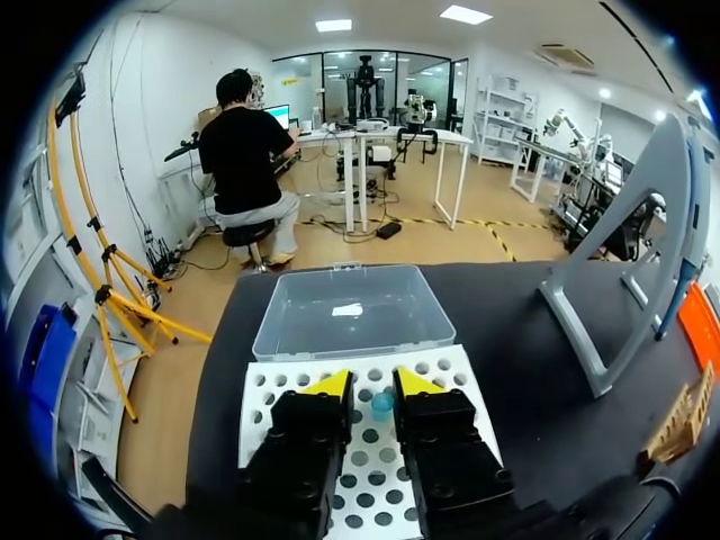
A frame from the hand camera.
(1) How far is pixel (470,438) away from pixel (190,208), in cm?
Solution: 267.1
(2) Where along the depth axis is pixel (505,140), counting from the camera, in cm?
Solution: 325.8
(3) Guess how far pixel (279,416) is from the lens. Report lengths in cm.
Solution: 7.4
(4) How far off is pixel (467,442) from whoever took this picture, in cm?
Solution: 6.4
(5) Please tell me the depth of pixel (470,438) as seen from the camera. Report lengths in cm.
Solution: 6.6
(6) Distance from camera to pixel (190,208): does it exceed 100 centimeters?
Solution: Yes
